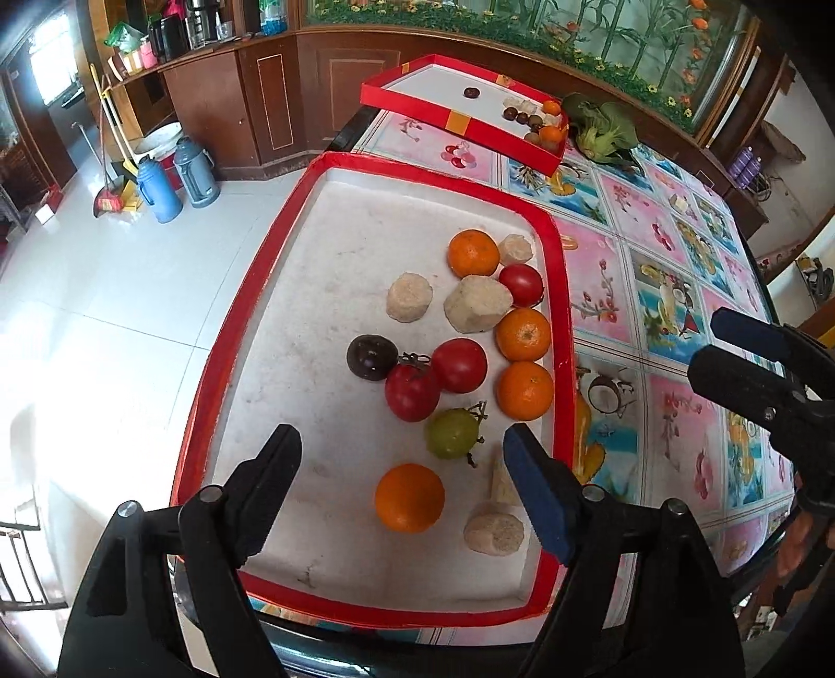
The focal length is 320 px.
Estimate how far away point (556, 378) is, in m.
0.191
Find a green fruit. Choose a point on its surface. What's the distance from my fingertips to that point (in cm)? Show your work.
Where the fingertips would meet: pixel (400, 425), depth: about 13.1 cm
Green fruit: pixel (452, 432), depth: about 16.0 cm
Forward = object depth - fingertip depth = 16.0 - 13.1 = 2.9 cm
Right of the fingertips: about 2.7 cm
Down from the fingertips: about 1.2 cm
Total distance = sqrt(forward^2 + right^2 + down^2) = sqrt(2.9^2 + 2.7^2 + 1.2^2) = 4.1 cm
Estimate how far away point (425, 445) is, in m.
0.174
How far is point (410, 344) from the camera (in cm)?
19.8
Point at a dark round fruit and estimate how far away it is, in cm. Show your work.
Pixel: (372, 356)
Opposite edges: (348, 346), (393, 368)
Span in the image = sqrt((393 - 348)^2 + (368 - 346)^2) = 50 px
Actual span: about 2.7 cm
Distance from the camera = focal length * actual span / span in the image = 320 * 2.7 / 50 = 17.3 cm
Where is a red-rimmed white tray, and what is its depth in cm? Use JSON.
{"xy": [324, 250], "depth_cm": 21.8}
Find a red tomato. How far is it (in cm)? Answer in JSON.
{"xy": [411, 391], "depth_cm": 16.0}
